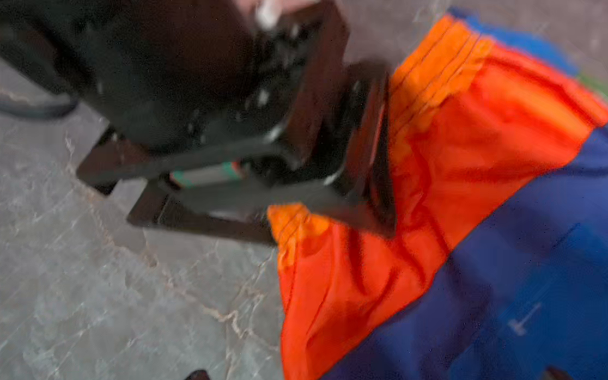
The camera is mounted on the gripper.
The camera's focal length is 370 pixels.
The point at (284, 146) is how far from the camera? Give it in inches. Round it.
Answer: 4 in.
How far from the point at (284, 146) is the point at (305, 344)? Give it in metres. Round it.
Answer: 0.11 m.
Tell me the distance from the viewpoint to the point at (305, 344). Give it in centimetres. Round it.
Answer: 17 cm.
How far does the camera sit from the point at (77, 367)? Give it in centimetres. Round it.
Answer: 21 cm.
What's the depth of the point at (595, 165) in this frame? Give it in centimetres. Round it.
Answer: 18 cm.
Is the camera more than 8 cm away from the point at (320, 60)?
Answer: Yes.
